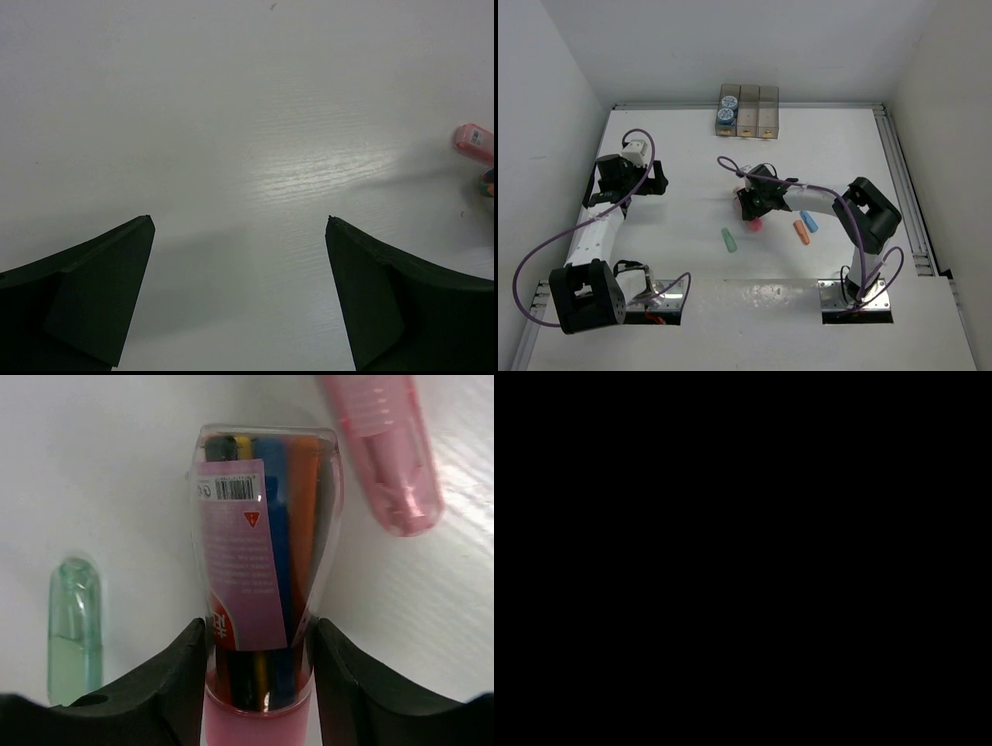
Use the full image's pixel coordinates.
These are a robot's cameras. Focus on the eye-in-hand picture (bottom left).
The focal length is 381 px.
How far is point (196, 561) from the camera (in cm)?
16.2
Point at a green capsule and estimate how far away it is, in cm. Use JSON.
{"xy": [75, 626], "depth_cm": 17.9}
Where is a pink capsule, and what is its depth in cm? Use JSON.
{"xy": [378, 433], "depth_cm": 12.2}
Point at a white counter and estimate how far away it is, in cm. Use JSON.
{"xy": [70, 424], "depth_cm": 15.6}
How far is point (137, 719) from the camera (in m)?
0.064
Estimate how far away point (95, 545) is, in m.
0.172
